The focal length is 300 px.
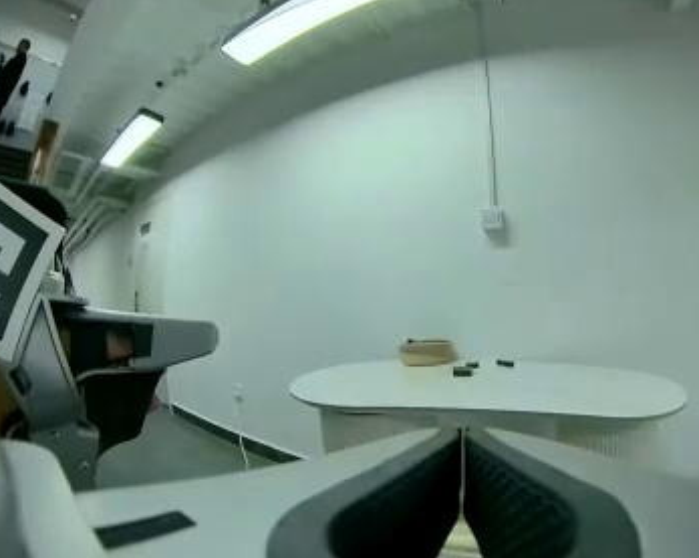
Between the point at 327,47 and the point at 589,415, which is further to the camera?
the point at 327,47

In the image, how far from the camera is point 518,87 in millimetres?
1118

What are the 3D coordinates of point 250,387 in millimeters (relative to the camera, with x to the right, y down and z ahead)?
(-672, 702, 2047)

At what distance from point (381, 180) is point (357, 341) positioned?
82.0 centimetres

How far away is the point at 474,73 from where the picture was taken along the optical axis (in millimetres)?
1260

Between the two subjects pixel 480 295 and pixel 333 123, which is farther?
pixel 333 123

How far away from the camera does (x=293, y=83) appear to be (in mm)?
2089

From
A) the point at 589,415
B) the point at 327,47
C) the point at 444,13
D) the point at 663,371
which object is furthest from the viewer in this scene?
the point at 327,47

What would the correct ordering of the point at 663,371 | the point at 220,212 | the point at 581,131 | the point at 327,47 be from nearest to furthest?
1. the point at 663,371
2. the point at 581,131
3. the point at 327,47
4. the point at 220,212

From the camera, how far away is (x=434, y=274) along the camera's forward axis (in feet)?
4.298

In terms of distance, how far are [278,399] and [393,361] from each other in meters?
0.914

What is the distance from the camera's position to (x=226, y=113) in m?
2.610

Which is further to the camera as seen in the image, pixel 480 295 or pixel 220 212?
pixel 220 212

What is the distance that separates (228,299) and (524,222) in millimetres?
1971

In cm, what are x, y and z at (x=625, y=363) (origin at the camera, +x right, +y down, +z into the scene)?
(99.2, 33.9, 79.7)

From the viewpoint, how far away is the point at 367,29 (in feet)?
5.355

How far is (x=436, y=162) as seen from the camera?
1.345 metres

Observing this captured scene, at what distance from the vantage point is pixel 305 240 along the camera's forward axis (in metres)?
1.807

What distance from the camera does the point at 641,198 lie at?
0.783m

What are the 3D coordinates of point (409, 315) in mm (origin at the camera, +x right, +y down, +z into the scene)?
(268, 167, 1370)

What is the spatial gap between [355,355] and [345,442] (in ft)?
2.208

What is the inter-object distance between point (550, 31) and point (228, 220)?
237.3cm

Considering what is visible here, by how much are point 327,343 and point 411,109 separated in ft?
4.284
